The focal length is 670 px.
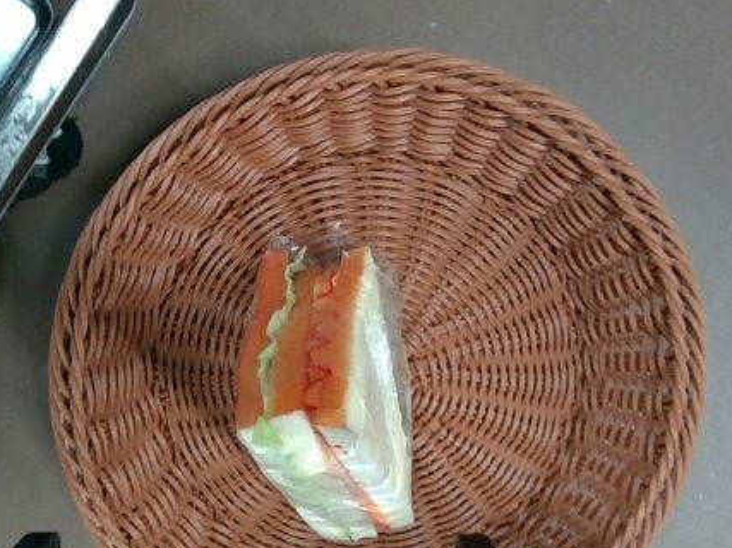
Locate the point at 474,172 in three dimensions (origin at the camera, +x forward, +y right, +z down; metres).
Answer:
(0.331, 0.051, -0.048)

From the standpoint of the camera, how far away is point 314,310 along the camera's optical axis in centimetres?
26.5

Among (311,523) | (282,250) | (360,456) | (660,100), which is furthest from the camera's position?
(660,100)

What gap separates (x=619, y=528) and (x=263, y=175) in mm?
236

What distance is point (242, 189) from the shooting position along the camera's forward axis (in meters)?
0.320

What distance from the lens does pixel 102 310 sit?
0.941ft

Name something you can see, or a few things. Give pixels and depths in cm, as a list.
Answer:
- basket [566,257]: 33.9 cm
- sandwich [326,396]: 21.6 cm

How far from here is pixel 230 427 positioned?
324mm

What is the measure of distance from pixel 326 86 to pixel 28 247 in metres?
0.171

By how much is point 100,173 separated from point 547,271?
22.7 centimetres

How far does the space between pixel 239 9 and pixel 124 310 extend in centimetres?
15.6

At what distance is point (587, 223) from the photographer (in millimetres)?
316

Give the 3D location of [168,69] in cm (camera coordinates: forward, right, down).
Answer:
(32.7, -9.7, -10.0)

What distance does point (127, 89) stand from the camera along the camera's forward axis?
0.326 meters

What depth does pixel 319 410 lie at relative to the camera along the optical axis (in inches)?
8.30

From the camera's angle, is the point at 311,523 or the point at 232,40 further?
the point at 232,40

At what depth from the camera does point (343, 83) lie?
0.284 meters

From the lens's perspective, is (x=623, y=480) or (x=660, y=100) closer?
(x=623, y=480)
